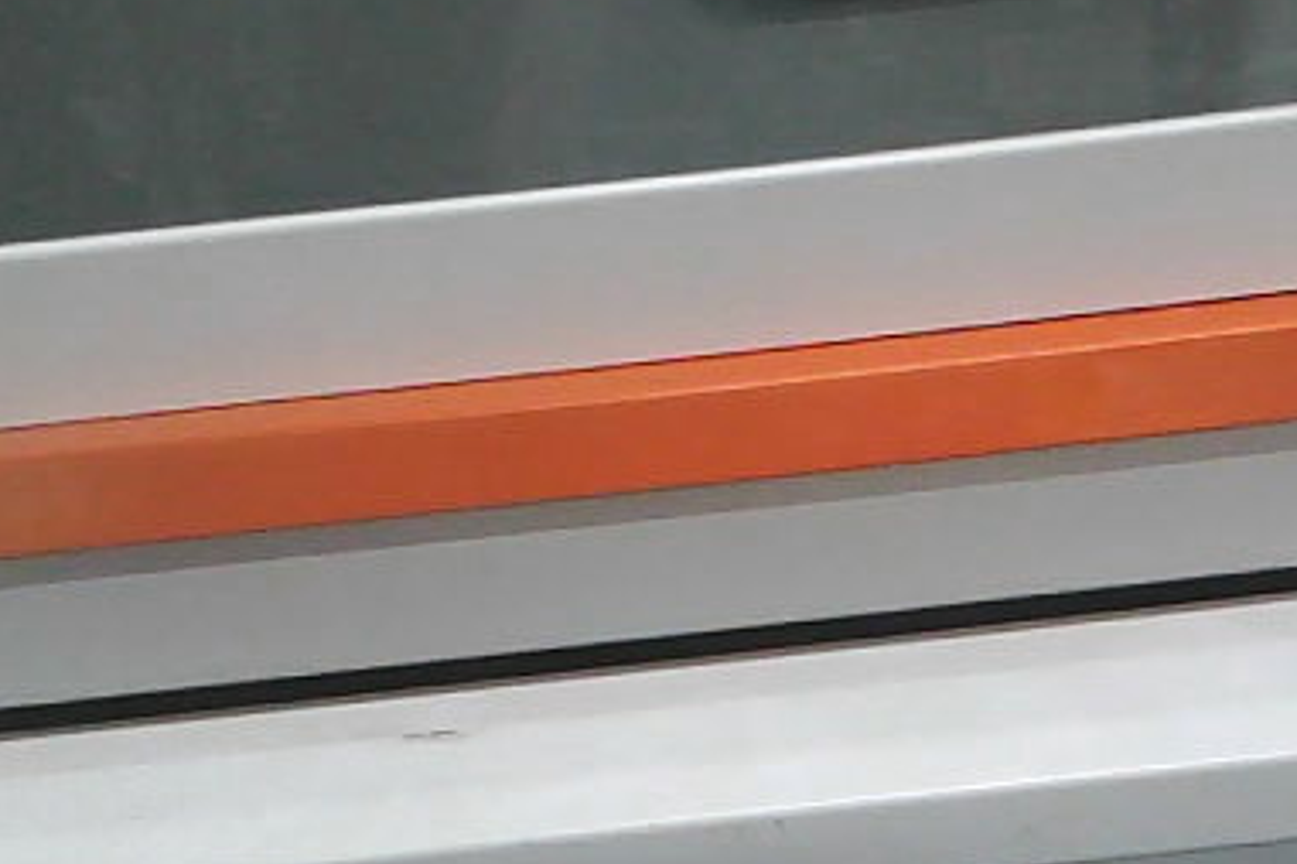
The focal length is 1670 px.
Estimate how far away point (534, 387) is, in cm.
35.5
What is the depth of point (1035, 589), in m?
0.390
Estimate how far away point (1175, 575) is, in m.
0.391
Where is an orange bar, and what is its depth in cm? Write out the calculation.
Position in the image: (134, 479)
Endpoints: (594, 369), (607, 492)
Apparent size = √((607 - 594)² + (492 - 369)²) = 124 px
True size ≈ 2.7 cm
Distance from the camera = focal length × true size / apparent size = 1670 × 2.7 / 124 = 36.4 cm
